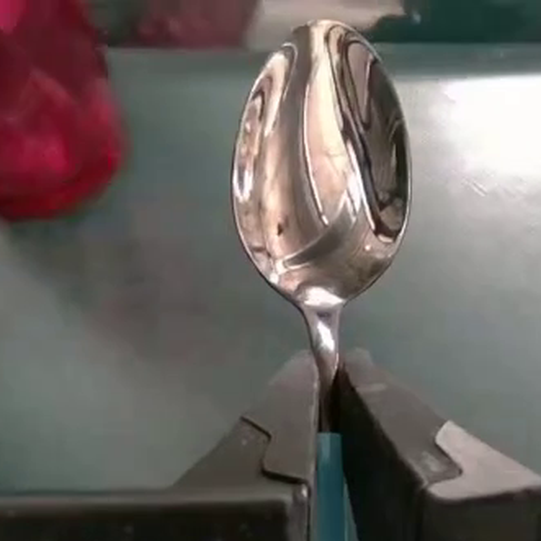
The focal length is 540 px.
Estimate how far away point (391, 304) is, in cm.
15.6
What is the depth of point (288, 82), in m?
0.11
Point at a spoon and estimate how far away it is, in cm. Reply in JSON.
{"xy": [321, 162], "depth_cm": 10.8}
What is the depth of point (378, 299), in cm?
15.7
